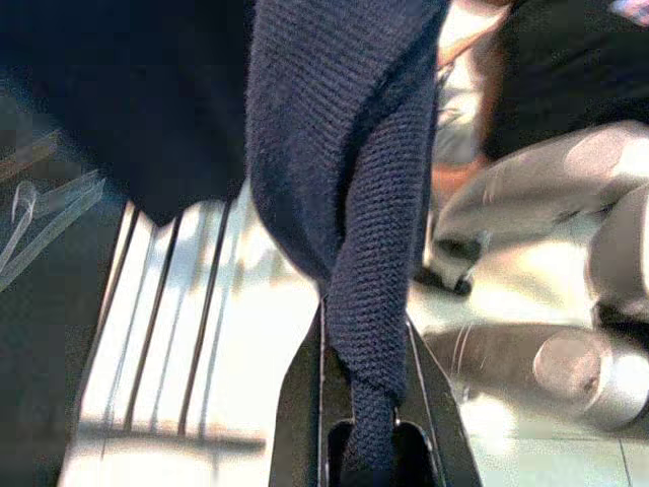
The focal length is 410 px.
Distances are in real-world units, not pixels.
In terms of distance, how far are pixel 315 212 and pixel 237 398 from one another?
799 millimetres

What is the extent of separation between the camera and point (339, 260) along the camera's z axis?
7.2 cm

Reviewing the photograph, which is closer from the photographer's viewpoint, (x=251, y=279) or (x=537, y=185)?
(x=537, y=185)

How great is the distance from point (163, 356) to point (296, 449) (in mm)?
843

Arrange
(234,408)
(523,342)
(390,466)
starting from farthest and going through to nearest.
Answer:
1. (234,408)
2. (523,342)
3. (390,466)

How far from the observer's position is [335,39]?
0.066 m

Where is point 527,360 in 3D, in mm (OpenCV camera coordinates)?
(182, 108, 375)

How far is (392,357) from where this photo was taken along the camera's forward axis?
0.069 meters

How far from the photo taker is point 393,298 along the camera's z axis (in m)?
0.068

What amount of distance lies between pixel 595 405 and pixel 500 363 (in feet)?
0.321

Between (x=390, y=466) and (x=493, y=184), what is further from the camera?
(x=493, y=184)

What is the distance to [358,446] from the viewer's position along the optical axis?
6.5 cm

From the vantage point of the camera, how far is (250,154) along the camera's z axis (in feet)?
0.318

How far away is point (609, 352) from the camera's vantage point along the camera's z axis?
0.326 metres

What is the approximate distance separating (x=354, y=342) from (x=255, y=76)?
5.3 centimetres

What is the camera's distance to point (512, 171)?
49.0 cm

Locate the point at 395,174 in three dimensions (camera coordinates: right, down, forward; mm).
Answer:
(11, -11, 65)

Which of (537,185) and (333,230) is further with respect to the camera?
(537,185)

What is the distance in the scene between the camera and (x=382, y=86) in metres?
0.063

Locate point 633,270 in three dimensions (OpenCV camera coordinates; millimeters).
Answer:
(234, 22, 317)

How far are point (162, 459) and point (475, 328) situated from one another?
62.8 centimetres

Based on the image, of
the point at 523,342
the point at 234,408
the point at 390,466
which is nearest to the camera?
the point at 390,466

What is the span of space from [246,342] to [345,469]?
804 millimetres
